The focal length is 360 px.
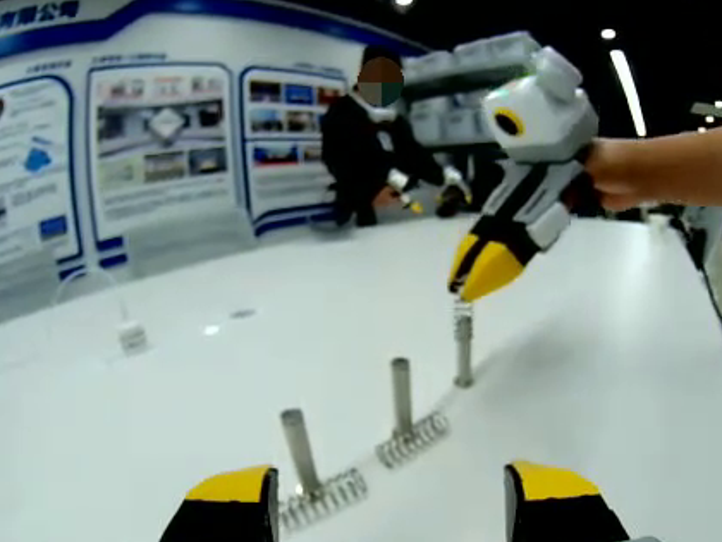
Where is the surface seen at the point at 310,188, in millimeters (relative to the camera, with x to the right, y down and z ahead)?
(-361, -585, 2521)

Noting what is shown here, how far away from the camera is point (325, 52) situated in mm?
2437

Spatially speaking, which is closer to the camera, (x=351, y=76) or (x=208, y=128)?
(x=208, y=128)

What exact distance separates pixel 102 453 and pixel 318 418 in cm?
18.2

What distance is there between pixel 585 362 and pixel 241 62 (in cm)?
246.5

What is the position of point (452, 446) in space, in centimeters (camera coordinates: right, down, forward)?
(5.8, 11.2, 20.9)

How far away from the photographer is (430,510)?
0.160 metres

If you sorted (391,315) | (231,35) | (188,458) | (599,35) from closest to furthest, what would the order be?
1. (188,458)
2. (391,315)
3. (231,35)
4. (599,35)

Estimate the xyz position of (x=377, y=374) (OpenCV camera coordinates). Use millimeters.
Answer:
(14, 91, 312)

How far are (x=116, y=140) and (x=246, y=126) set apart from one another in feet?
2.767

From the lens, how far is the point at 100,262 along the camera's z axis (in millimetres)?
1622

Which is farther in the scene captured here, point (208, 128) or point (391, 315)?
point (208, 128)

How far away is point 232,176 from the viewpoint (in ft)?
6.952

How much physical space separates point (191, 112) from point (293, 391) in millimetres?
2118

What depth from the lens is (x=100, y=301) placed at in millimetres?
682

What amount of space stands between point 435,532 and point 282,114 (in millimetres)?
2521

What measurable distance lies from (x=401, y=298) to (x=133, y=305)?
519 millimetres

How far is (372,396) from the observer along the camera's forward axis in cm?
27.9

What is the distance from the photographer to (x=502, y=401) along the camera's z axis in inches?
9.82

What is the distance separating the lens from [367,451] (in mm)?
213

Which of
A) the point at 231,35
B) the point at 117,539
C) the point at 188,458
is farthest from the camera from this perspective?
the point at 231,35

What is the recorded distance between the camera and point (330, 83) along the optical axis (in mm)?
2516
